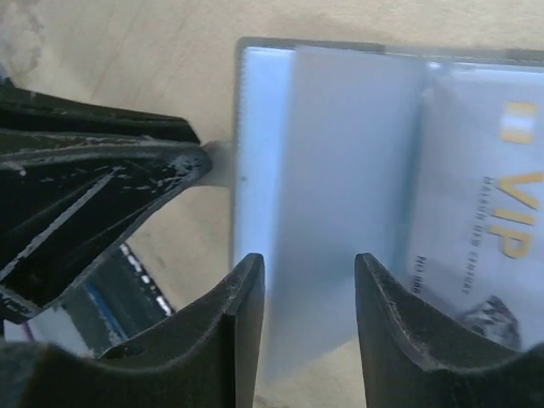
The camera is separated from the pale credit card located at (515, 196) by 13 cm.
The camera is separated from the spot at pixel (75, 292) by 36 cm.
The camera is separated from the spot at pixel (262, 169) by 15 cm.
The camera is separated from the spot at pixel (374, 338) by 10 cm.
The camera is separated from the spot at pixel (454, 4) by 14 cm.
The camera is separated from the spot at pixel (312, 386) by 22 cm.
